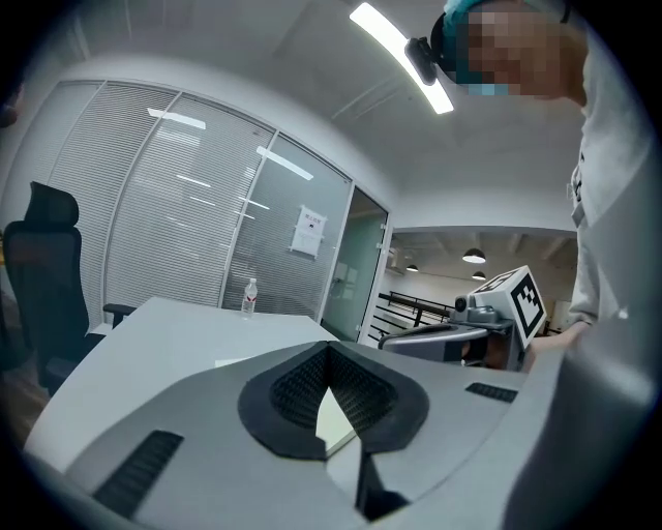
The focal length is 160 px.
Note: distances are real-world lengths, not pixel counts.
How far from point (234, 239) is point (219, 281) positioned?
1.216 ft

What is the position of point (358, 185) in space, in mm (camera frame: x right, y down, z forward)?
(405, -1085, 1928)

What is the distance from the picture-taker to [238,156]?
109.0cm

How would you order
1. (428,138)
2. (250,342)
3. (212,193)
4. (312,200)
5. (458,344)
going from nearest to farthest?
(458,344)
(250,342)
(212,193)
(312,200)
(428,138)

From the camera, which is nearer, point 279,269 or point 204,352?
point 204,352

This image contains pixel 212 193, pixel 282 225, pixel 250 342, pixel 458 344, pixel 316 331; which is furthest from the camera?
pixel 282 225

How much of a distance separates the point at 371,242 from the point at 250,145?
197.3 centimetres

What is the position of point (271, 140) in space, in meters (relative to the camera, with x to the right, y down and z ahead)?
(-0.553, -1.235, 1.223)

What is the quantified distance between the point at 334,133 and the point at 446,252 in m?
4.20

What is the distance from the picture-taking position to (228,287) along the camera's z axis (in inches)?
47.35

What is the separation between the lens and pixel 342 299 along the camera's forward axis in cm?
213.9

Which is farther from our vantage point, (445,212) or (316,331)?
(445,212)

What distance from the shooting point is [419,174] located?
2.28m

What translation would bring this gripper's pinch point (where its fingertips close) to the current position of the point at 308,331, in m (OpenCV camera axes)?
(-0.121, 0.326, 0.748)

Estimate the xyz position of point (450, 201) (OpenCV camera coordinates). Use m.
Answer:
(1.752, -0.936, 1.796)

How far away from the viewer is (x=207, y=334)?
494mm

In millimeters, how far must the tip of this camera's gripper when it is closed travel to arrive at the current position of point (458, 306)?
160

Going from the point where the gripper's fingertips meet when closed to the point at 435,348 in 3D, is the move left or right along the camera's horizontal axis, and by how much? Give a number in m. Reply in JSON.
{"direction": "right", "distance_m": 0.083}

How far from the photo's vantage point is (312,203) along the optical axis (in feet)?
5.21

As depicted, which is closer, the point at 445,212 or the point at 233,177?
the point at 233,177

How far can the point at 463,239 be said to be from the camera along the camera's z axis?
9.777ft

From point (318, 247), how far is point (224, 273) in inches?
37.67

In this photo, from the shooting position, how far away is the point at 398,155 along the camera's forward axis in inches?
94.70

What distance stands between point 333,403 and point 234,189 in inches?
59.59

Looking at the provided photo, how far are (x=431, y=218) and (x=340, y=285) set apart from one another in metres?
1.66

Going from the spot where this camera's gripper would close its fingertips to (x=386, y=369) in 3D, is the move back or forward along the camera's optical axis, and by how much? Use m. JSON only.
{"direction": "back", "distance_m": 0.049}

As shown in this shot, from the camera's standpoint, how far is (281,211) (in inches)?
55.51
